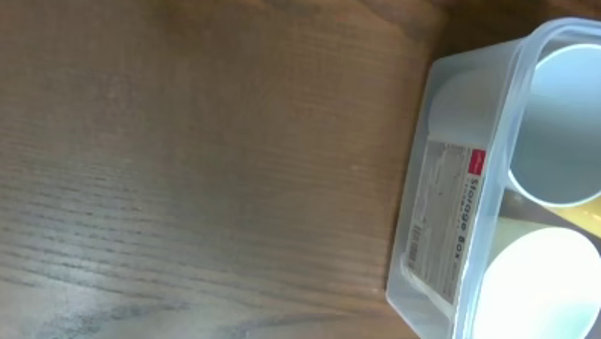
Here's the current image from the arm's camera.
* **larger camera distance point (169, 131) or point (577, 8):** Point (577, 8)
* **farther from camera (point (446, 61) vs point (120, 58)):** Point (446, 61)
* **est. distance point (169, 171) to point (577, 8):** 28.0 centimeters
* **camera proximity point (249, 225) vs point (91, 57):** Point (91, 57)
